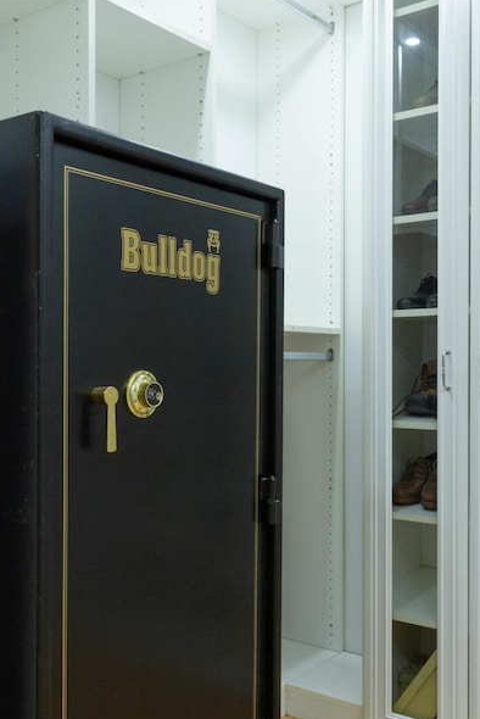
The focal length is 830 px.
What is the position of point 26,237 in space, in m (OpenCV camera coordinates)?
(-0.39, -0.22, 1.55)

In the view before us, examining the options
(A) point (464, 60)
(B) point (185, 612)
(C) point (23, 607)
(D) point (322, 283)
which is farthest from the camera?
(D) point (322, 283)

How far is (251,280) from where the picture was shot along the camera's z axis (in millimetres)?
2051

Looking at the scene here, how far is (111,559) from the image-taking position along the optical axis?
1.66 metres

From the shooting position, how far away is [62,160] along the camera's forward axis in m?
1.58

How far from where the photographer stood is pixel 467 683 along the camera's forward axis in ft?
7.42

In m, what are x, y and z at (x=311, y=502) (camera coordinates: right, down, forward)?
(0.27, 0.54, 3.10)

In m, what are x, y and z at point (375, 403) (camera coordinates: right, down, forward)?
(0.40, 0.13, 2.46)

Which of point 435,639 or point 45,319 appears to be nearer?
point 45,319

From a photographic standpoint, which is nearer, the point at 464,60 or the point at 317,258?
the point at 464,60

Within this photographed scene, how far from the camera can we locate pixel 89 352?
1.62 m

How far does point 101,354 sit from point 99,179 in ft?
1.11

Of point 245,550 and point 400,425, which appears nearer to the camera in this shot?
point 245,550

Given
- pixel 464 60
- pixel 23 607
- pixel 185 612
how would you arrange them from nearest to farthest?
pixel 23 607, pixel 185 612, pixel 464 60

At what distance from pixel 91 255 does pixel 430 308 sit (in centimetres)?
112

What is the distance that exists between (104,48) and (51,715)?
172 centimetres

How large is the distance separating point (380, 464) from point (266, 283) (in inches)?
27.6

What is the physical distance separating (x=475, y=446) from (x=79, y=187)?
1.29 metres

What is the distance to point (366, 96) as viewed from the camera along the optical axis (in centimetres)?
251

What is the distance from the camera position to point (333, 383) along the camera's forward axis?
306cm

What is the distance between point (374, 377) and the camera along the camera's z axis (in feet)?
8.09

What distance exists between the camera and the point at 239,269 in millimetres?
2014

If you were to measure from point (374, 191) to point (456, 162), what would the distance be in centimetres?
26
